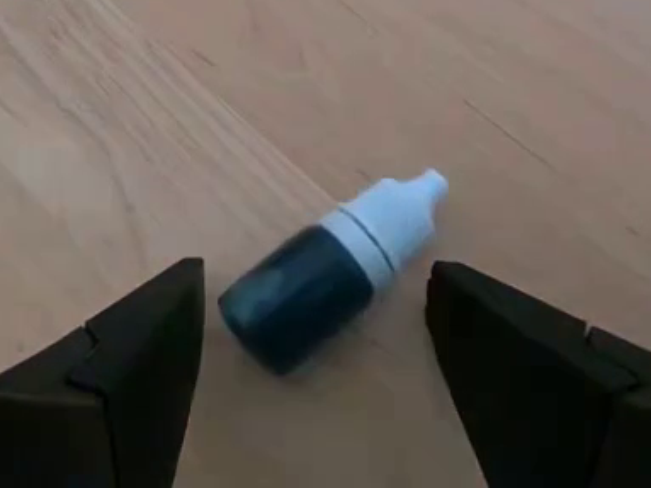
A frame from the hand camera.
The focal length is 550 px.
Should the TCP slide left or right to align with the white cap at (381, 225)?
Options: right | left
right
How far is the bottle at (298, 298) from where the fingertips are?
13 mm
